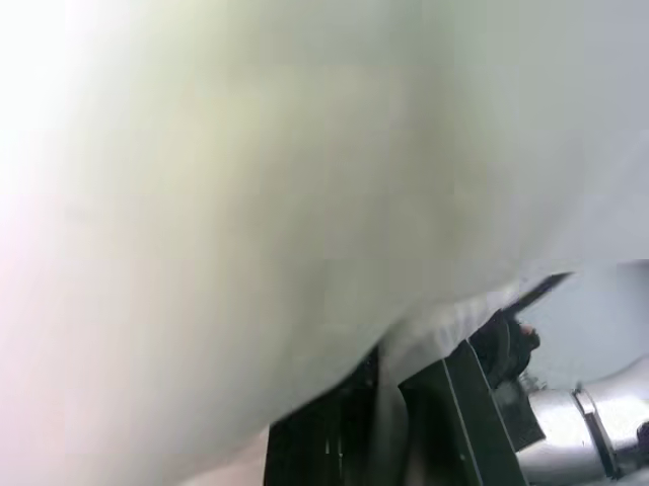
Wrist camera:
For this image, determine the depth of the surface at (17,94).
Approximately 9.6 cm.
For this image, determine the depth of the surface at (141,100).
Approximately 9.7 cm.
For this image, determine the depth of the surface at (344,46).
Approximately 9.4 cm.
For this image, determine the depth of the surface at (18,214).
Approximately 9.9 cm.
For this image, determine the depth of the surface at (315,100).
Approximately 9.2 cm.
